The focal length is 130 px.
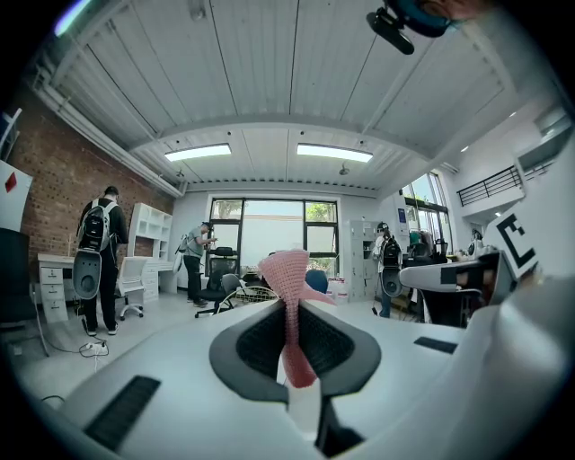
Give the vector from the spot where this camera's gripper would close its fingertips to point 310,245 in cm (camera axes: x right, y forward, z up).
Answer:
(55.0, 342.1, -29.2)

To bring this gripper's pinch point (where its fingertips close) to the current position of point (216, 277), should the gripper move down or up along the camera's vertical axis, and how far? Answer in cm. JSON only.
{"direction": "down", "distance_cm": 71.3}

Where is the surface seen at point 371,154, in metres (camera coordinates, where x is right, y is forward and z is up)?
(1.258, 1.727, 1.191)

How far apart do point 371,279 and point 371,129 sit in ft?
9.601

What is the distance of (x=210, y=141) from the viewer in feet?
6.199

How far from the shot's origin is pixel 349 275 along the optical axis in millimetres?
2784

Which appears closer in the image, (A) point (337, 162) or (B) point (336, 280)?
(A) point (337, 162)

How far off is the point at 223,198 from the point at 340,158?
10.296ft

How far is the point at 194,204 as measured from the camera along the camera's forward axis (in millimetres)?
3195

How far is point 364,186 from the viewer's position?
3341 millimetres

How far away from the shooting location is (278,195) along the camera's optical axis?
134.70 inches

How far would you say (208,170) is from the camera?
8.882ft

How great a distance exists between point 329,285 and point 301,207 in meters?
2.122

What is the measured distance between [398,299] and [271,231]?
10.767 ft

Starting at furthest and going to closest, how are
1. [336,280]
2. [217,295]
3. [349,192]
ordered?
1. [349,192]
2. [336,280]
3. [217,295]

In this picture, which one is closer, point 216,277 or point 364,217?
point 216,277

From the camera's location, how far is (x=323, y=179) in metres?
3.178

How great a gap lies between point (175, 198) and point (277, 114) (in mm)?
3559

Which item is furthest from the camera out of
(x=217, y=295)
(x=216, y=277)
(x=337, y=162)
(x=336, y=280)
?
(x=336, y=280)

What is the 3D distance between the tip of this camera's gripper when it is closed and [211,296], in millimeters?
1988

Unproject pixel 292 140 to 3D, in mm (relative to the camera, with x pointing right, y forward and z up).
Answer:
(54, 2006, 1533)

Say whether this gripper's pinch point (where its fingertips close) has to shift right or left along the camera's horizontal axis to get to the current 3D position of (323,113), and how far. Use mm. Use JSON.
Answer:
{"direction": "right", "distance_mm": 466}

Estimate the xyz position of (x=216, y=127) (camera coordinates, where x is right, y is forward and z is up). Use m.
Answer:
(-0.978, 1.440, 1.434)

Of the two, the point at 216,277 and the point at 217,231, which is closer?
the point at 216,277

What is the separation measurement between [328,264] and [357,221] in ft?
4.412

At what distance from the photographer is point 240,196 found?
11.395 ft

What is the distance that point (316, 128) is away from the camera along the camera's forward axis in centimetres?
155.9
